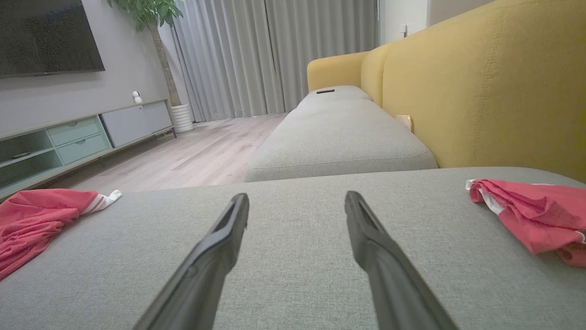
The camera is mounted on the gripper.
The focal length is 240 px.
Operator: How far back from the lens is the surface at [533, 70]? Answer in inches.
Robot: About 17.9 inches.
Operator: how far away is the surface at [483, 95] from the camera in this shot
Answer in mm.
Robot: About 507 millimeters from the camera.
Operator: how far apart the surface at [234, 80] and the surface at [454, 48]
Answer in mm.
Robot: Around 3709 millimeters.
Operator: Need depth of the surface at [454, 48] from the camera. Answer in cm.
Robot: Close to 59.8 centimeters.
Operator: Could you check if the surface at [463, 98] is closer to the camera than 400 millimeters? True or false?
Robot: false
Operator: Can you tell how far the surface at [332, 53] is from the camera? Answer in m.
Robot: About 3.546 meters from the camera.
